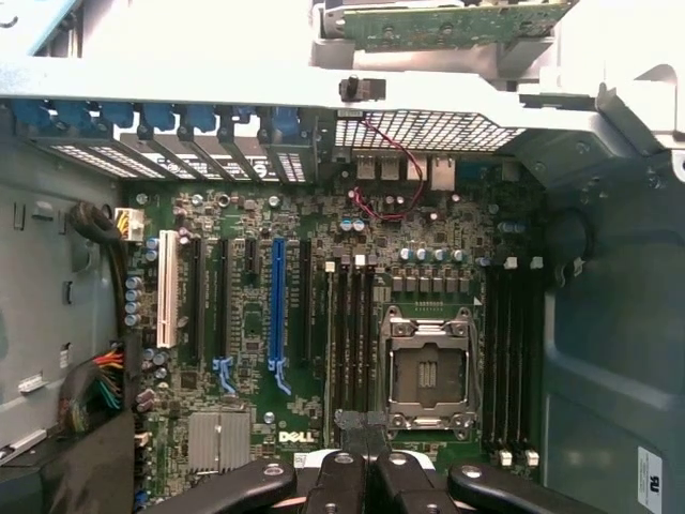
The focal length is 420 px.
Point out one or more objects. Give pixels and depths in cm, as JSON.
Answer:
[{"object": "socket", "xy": [426, 373], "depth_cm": 32.5}]

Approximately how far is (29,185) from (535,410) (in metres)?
0.37

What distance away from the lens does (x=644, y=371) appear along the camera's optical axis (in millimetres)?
227

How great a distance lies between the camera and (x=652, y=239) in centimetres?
22.2

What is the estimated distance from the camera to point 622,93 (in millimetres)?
184

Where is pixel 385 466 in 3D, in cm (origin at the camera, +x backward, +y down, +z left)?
(-9.5, 4.6, -1.0)

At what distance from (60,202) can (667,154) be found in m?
0.32

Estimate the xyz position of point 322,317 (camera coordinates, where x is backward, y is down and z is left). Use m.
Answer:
(-0.324, 0.043, 0.014)

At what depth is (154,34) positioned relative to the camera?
33.5 cm

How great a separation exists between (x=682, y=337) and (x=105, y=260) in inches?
13.98

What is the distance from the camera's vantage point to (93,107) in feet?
0.67

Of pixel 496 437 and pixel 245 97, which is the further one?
pixel 496 437

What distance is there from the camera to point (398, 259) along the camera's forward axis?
327 millimetres

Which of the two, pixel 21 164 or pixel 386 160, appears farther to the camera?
pixel 386 160

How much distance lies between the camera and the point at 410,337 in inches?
12.53

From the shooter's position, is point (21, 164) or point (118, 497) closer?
point (21, 164)

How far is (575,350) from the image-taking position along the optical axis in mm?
294

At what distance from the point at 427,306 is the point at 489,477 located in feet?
0.80
